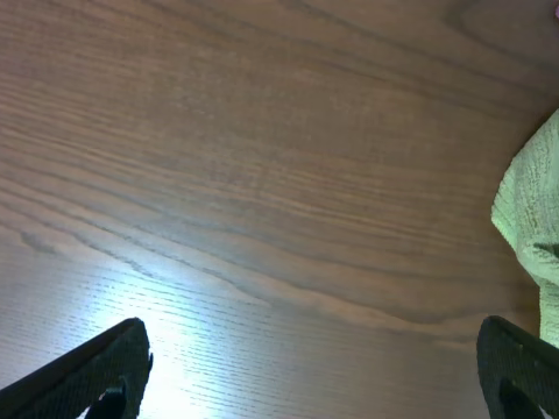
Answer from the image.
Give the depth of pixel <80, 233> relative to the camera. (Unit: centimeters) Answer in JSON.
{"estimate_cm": 31.6}
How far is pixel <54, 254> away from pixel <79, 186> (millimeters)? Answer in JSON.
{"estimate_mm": 60}
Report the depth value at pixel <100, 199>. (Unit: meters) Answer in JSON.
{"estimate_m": 0.312}
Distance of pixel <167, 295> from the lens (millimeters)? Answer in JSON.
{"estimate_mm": 316}
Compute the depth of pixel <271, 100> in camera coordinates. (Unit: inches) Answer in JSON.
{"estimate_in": 11.6}
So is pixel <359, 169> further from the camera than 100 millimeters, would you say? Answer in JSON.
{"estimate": true}
